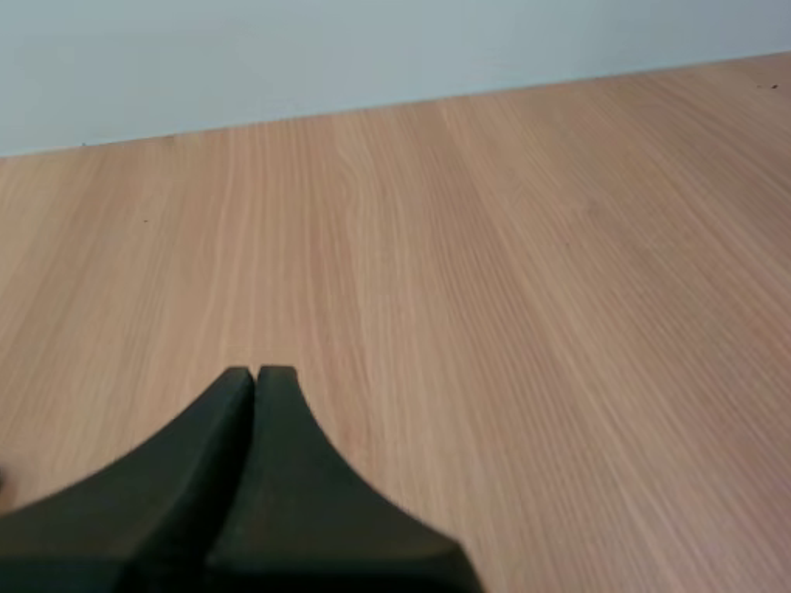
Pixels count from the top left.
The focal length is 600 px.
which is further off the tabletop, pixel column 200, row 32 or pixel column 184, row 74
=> Pixel column 200, row 32
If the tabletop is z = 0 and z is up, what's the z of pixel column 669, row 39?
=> 2.4 cm
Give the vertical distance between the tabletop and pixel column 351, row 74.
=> 3.0 cm
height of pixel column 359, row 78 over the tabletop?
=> 2.6 cm
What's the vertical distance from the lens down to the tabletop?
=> 21.2 cm
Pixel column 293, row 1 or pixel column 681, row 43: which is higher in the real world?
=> Pixel column 293, row 1
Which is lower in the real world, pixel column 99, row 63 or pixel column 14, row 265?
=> Pixel column 14, row 265
